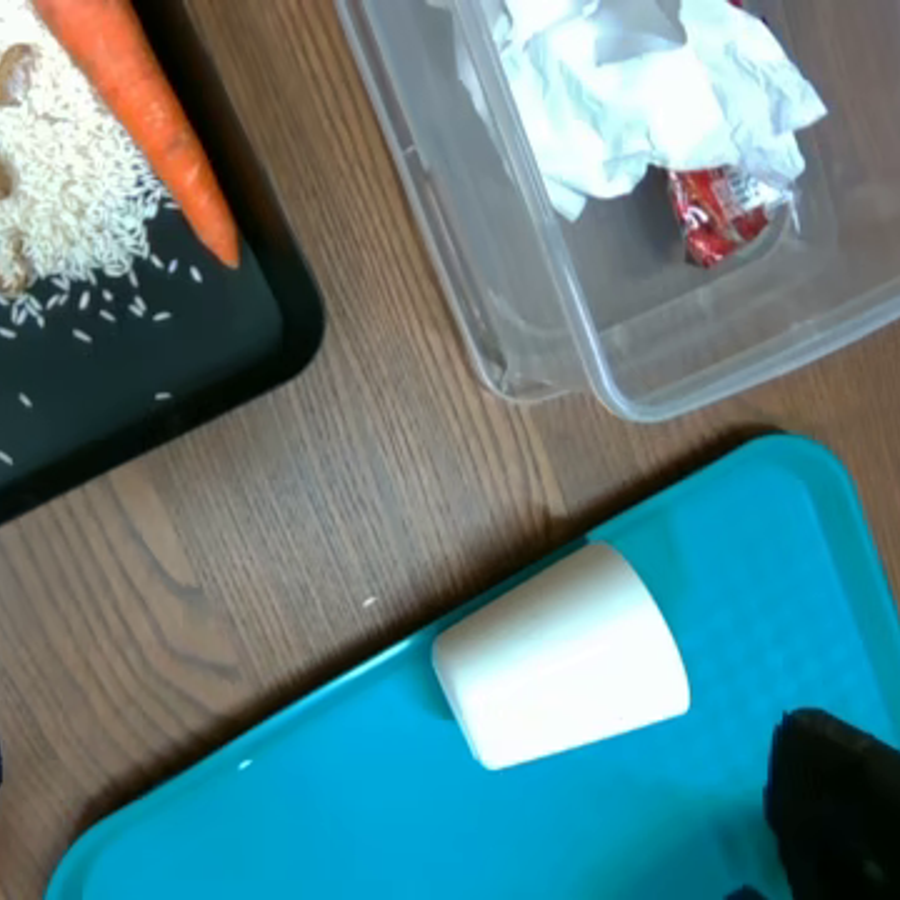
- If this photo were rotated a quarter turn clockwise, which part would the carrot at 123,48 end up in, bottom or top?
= top
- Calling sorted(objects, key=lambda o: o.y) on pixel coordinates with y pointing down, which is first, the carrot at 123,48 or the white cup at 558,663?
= the carrot
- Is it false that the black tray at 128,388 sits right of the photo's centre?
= yes
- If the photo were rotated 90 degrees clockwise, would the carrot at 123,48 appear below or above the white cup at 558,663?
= above
